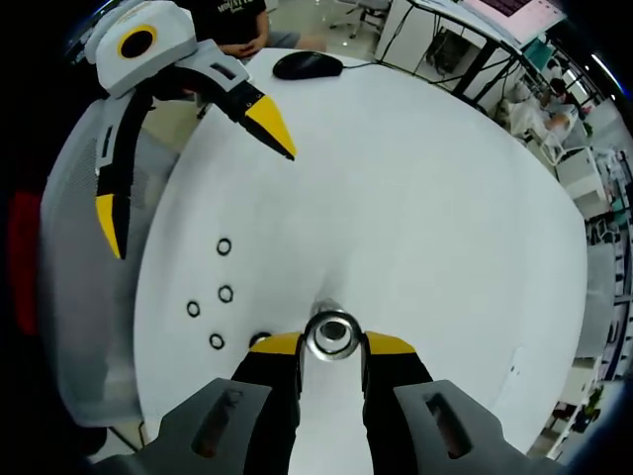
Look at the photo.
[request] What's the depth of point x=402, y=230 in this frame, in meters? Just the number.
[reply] 0.22
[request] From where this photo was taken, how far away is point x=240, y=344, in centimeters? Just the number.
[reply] 18
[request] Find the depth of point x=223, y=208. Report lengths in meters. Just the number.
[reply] 0.21
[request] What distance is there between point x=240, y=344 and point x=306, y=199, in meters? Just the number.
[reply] 0.17
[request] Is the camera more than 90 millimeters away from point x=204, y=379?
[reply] yes
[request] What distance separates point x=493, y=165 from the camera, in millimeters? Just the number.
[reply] 254
